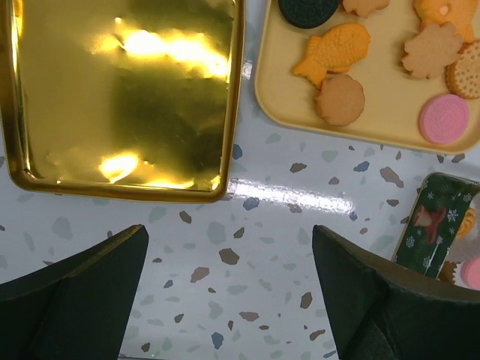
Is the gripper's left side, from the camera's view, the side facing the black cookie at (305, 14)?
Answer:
No.
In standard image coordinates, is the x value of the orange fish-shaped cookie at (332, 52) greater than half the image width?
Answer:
Yes.
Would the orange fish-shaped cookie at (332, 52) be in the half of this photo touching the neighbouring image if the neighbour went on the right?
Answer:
Yes.
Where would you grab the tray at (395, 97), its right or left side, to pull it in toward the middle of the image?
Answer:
Left.
